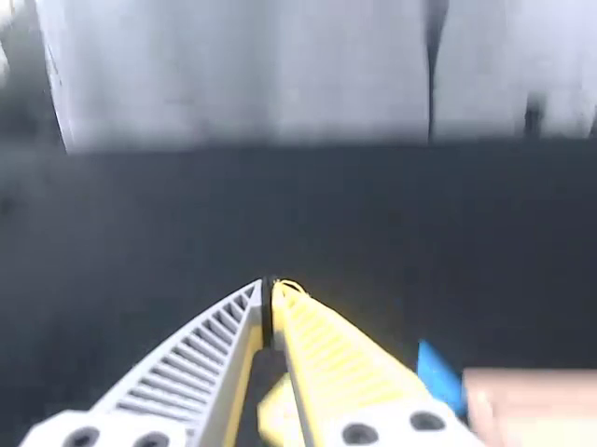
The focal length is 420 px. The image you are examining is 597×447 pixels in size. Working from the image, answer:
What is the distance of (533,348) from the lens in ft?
0.772

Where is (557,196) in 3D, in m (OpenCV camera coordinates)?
(0.208, -0.017, 0.329)

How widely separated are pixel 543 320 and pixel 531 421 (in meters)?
0.067

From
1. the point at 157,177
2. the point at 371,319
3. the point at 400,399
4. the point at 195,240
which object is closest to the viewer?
the point at 400,399

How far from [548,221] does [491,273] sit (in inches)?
2.84

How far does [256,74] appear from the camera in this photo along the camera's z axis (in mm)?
450

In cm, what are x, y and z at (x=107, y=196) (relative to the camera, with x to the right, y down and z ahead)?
(-16.5, -2.0, 38.9)

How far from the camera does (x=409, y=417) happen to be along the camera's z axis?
0.073m

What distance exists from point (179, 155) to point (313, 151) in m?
0.138

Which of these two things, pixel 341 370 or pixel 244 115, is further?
pixel 244 115

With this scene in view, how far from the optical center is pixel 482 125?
506 mm

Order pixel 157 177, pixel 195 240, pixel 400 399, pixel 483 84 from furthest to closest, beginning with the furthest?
pixel 483 84 → pixel 157 177 → pixel 195 240 → pixel 400 399

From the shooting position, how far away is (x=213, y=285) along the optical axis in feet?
0.962

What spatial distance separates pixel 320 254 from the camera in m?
0.306

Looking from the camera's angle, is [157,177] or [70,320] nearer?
[70,320]

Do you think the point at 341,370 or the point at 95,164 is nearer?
the point at 341,370

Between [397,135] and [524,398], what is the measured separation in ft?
0.890

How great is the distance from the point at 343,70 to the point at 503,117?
0.683 feet

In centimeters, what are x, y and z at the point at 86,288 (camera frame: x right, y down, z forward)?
(-14.3, 5.0, 30.2)

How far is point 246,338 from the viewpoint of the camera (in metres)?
0.108

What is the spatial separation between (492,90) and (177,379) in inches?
19.67

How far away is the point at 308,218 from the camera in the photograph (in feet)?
1.111

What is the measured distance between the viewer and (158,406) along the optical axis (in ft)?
0.259
